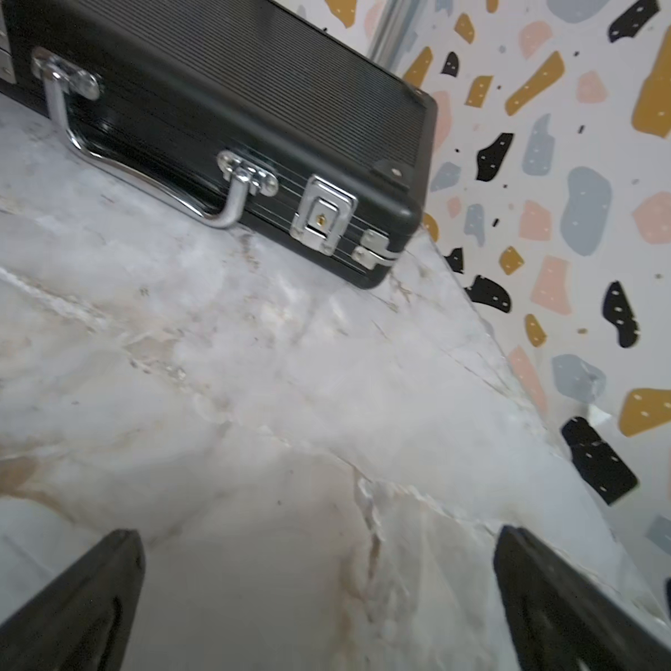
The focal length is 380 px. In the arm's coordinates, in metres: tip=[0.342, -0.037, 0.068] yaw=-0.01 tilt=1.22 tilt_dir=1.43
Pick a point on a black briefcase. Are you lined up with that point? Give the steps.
Black briefcase: pixel (208, 99)
Spot straight below the gripper: (272, 591)
Gap right in the picture ≈ -0.070 m
Gap up in the picture ≈ 0.183 m
Picture right, in the arm's axes = (cos(yaw), sin(yaw)) = (cos(-0.01), sin(-0.01)) = (1.000, -0.010)
Picture up, in the arm's axes = (-sin(yaw), cos(yaw)) = (0.010, 1.000)
Move = gap right × picture right + gap up × picture up = -0.070 × (1.000, -0.010) + 0.183 × (0.010, 1.000) = (-0.068, 0.184) m
Goal = tip + move = (0.342, -0.037) + (-0.068, 0.184) = (0.274, 0.147) m
Distance to move = √((-0.068)² + 0.184²) = 0.196 m
Lined up (within 0.02 m)? 0.196 ≥ 0.02, so no
